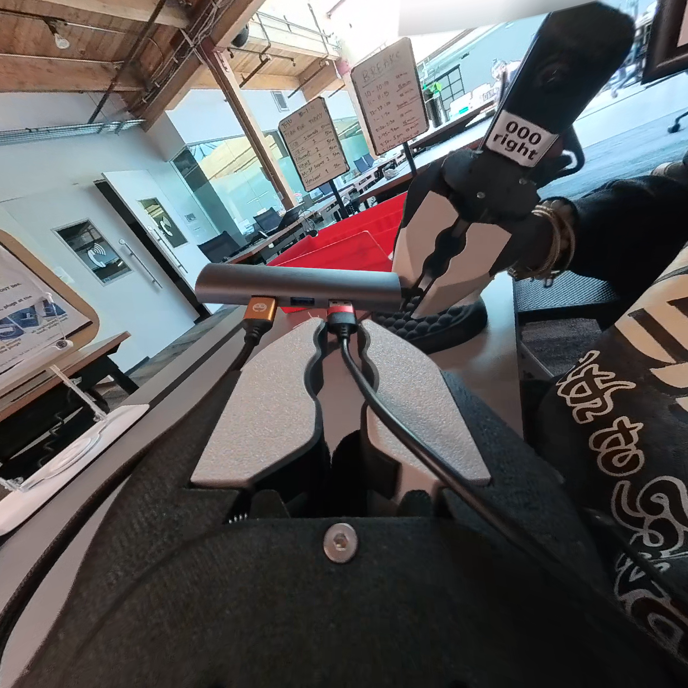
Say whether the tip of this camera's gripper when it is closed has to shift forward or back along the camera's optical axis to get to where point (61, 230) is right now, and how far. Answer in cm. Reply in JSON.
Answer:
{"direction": "forward", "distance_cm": 359.2}

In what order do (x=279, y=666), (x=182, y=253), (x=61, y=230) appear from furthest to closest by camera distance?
(x=182, y=253) > (x=61, y=230) > (x=279, y=666)

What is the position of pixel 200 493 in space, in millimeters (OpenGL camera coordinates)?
(-30, -32, -61)

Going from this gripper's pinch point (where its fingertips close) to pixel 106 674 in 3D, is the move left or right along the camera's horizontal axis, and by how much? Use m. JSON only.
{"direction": "left", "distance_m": 0.030}

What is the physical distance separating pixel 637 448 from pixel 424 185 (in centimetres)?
20.0

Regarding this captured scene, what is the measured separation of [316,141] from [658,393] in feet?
5.308

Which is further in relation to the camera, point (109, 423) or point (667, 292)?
point (109, 423)

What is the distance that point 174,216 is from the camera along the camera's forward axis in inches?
194.09

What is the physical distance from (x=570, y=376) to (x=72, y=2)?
15.300ft

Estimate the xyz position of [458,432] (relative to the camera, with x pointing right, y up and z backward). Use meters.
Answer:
(0.029, -0.023, -0.073)

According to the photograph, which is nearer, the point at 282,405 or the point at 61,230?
the point at 282,405

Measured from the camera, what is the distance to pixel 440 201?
197 millimetres

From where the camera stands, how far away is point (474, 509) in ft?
0.189

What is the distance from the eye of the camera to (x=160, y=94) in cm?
431.0

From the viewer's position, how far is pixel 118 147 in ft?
14.467

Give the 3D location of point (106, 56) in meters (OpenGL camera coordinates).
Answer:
(-3.097, 3.762, -3.772)

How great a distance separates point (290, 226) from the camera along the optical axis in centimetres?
277.3

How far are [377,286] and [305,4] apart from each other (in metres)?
7.453

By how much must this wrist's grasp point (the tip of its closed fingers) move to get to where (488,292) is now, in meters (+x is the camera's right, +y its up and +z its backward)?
(0.166, 0.050, -0.187)

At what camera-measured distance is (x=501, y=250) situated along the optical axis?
18.6cm

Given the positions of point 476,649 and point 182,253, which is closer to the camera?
point 476,649

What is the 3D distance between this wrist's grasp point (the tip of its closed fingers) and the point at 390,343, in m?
0.041

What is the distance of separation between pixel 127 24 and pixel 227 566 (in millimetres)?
5778

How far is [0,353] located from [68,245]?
15.584 feet

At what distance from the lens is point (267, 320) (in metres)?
0.141

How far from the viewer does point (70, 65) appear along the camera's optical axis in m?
3.535

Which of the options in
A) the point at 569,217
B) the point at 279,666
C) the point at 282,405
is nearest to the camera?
the point at 279,666
